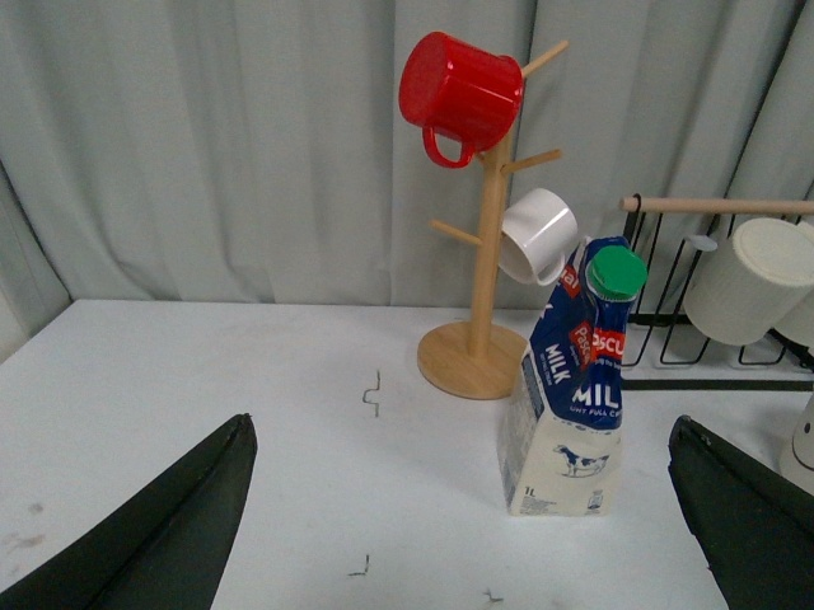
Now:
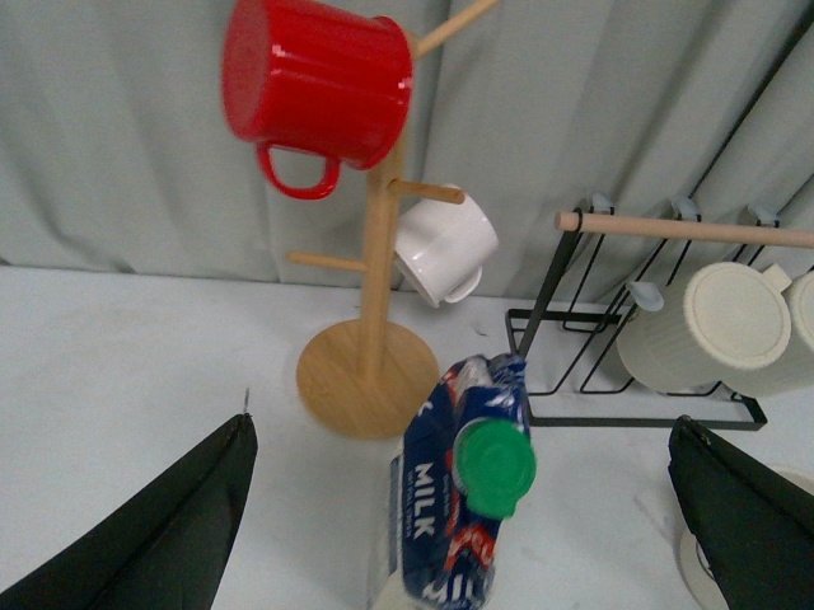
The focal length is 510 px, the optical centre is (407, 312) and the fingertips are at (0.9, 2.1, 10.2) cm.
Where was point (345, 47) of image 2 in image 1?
[485, 67]
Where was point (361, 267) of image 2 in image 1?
[478, 242]
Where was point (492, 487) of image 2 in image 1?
[624, 275]
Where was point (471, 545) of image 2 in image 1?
[605, 350]
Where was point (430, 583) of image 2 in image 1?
[578, 388]
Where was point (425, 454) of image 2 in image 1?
[553, 339]
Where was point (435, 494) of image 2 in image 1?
[565, 358]
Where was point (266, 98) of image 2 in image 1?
[438, 93]
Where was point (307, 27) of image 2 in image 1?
[465, 53]
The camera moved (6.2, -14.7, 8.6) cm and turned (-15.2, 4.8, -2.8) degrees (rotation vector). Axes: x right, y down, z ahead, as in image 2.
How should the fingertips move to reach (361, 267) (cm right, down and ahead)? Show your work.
In image 1: (478, 242)
Lens distortion: small
Corrected for the turn = (478, 242) rotated by (15.2, -4.8, 2.8) degrees = (445, 100)
Parallax in y = 100 - 267 = -167 px
Pixels from centre = 100 - 312 = -212 px
Depth = (focal length * move down - pixels from centre * move ahead) / parallax = (510 * (-14.7) - (-212) * 8.6) / (-167) = (-7497 - (-1823.2)) / (-167) = -5673.8 / (-167) = 34.0 cm
Right of the camera = (x - centre x) * depth / focal length = (361 - 407) * 34.0 / 510 = -3.1 cm
Down from the camera = (y - centre y) * depth / focal length = (267 - 312) * 34.0 / 510 = -3.0 cm
From the fingertips = (right, down, depth) - fingertips = (-3.1, -3.0, 34.0) - (0.9, 2.1, 10.2) = (-4.0, -5.1, 23.8) cm
If I closed now, would that point be between the fingertips? no
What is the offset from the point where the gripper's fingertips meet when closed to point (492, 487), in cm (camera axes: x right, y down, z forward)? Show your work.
In image 1: (624, 275)
Lens distortion: small
Corrected for the turn = (624, 275) rotated by (15.2, -4.8, 2.8) degrees = (590, 147)
Parallax in y = 147 - 487 = -340 px
Pixels from centre = 147 - 312 = -165 px
Depth = (focal length * move down - pixels from centre * move ahead) / parallax = (510 * (-14.7) - (-165) * 8.6) / (-340) = (-7497 - (-1419)) / (-340) = -6078 / (-340) = 17.9 cm
Right of the camera = (x - centre x) * depth / focal length = (492 - 407) * 17.9 / 510 = 3.0 cm
Down from the camera = (y - centre y) * depth / focal length = (487 - 312) * 17.9 / 510 = 6.1 cm
From the fingertips = (right, down, depth) - fingertips = (3.0, 6.1, 17.9) - (0.9, 2.1, 10.2) = (2.1, 4.0, 7.7) cm
If I closed now, would that point be between the fingertips? no
